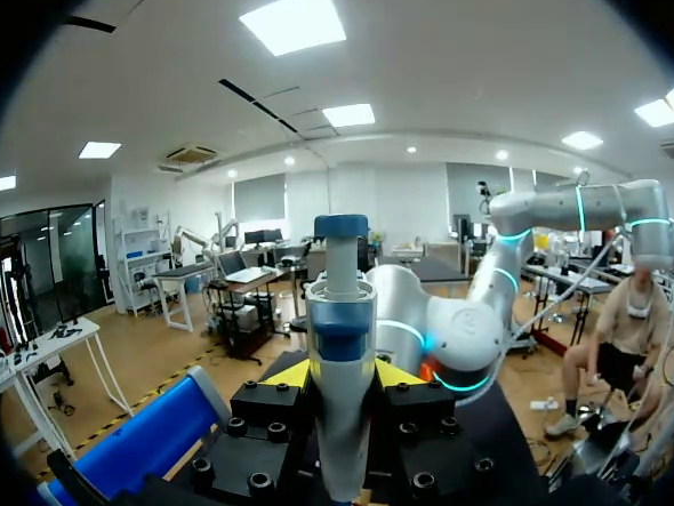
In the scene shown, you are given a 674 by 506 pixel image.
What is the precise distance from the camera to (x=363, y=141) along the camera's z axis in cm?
368.9

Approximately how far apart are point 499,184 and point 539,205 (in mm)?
5471

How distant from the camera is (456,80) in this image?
174.4 cm

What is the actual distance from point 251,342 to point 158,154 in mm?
3335

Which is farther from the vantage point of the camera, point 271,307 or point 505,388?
point 271,307

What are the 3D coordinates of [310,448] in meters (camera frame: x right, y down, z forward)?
(-0.056, 0.389, 0.368)

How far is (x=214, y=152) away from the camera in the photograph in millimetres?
3597

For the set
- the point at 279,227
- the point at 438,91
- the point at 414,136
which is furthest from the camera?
the point at 279,227

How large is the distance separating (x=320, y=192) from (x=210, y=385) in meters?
5.426

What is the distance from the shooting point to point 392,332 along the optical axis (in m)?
0.260

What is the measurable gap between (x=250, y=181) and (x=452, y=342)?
626.3cm

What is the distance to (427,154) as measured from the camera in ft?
14.321

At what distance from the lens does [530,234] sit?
1.461 feet

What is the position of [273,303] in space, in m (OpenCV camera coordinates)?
(-0.810, 0.634, 2.976)

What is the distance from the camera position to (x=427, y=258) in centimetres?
261.4

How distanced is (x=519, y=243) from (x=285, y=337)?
96.35 inches

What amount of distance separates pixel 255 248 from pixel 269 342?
364.0cm

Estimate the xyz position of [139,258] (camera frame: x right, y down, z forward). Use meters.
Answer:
(-3.440, 0.025, 3.209)

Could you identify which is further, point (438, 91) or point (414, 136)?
point (414, 136)

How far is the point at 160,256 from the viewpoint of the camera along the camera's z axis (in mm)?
3862

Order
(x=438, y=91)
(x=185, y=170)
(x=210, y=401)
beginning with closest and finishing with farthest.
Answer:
(x=210, y=401) < (x=438, y=91) < (x=185, y=170)

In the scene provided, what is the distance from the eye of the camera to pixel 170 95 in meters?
1.568

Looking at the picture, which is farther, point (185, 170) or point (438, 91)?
point (185, 170)
